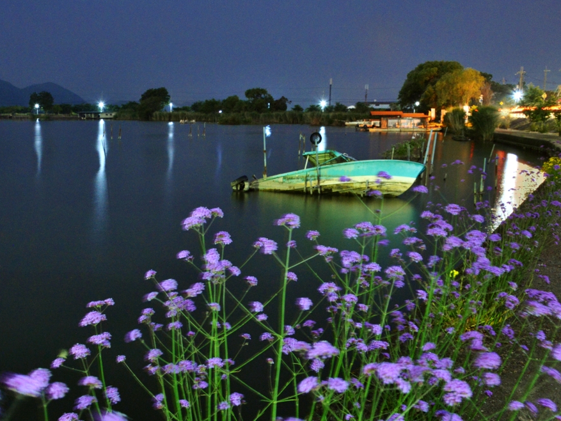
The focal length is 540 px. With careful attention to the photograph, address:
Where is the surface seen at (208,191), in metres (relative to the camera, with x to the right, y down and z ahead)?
(-2.80, -0.74, 20.96)

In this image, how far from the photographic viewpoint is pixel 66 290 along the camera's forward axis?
8745 millimetres

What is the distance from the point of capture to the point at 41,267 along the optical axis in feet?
32.8

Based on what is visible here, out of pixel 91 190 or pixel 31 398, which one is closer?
pixel 31 398

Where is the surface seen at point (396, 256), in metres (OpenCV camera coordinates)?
(0.86, 0.34, 4.02)

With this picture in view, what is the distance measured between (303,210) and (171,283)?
494 inches

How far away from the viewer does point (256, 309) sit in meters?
2.92

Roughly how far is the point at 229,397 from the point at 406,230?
1.81 m

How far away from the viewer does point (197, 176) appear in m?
25.6

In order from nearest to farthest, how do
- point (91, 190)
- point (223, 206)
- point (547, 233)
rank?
1. point (547, 233)
2. point (223, 206)
3. point (91, 190)

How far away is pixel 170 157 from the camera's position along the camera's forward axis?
36141 mm

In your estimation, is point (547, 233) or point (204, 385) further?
point (547, 233)

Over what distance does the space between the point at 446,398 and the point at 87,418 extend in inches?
107

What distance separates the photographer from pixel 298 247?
11313 mm

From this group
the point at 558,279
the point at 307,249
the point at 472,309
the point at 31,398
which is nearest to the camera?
the point at 472,309

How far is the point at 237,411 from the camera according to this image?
16.2ft

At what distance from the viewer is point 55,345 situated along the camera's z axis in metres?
6.72

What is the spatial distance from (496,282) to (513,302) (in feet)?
6.82

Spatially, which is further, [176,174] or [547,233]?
[176,174]

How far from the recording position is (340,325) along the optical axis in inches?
142

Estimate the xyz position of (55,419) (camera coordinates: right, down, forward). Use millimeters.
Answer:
(-2152, 2002, 5099)

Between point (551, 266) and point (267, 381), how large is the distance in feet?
13.4

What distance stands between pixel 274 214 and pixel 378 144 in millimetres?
35633
